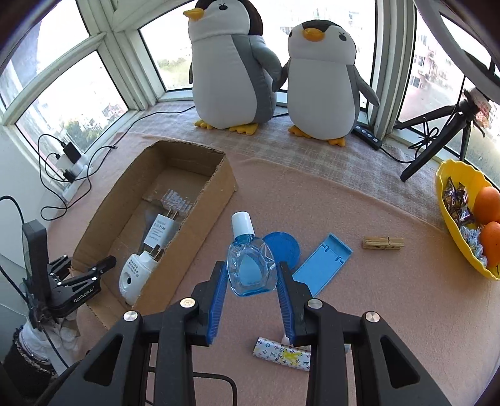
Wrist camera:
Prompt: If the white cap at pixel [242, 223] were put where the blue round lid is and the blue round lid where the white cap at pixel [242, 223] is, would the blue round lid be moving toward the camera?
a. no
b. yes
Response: b

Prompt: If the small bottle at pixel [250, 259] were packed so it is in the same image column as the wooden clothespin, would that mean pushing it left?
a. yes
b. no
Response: b

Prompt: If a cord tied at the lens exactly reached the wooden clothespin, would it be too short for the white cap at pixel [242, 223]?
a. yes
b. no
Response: b

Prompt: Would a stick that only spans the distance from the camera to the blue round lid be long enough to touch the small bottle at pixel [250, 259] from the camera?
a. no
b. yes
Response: b

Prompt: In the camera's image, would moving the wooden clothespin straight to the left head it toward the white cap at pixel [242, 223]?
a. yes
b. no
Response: a

